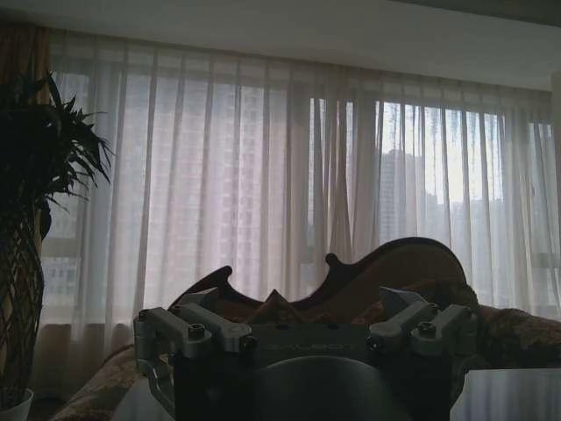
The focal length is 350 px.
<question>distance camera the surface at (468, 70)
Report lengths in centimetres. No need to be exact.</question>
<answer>236</answer>
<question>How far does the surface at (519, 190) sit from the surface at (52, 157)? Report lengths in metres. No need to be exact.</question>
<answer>3.19</answer>
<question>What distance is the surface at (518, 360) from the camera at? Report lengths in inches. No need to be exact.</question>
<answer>53</answer>
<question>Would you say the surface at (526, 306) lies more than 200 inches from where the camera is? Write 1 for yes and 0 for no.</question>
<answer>0</answer>
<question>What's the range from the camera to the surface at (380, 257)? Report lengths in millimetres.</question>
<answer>1866</answer>
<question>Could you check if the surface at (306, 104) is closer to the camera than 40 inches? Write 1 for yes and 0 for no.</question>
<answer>0</answer>
